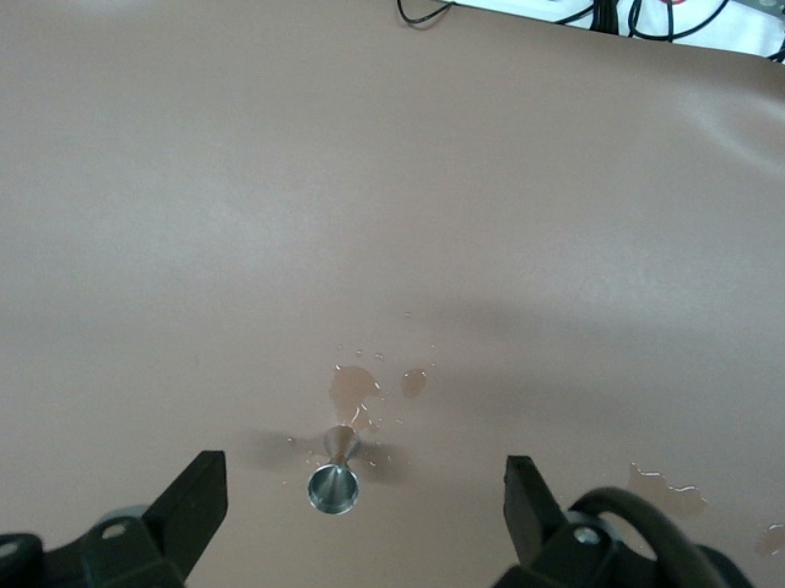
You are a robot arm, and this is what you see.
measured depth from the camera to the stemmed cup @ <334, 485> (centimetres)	44.3
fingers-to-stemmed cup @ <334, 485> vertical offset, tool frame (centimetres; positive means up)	-13.6
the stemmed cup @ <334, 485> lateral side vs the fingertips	left
